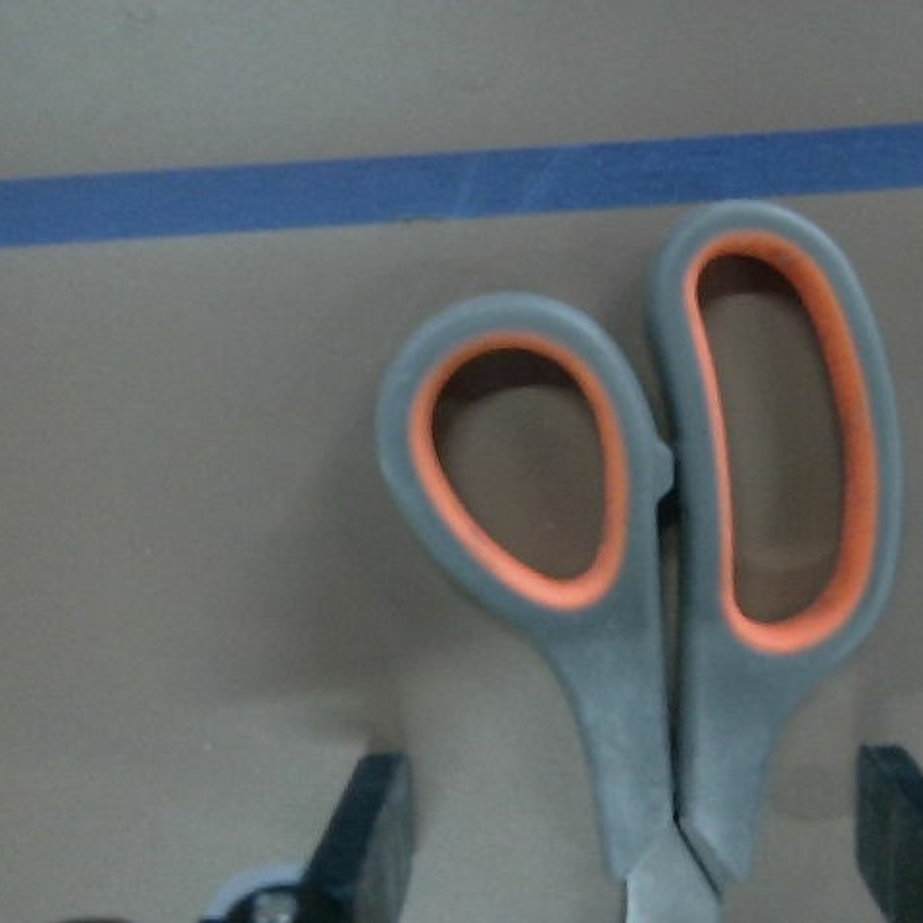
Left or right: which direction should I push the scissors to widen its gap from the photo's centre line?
right
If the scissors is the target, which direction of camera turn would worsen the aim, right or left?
left
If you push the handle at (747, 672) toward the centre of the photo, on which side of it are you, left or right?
right
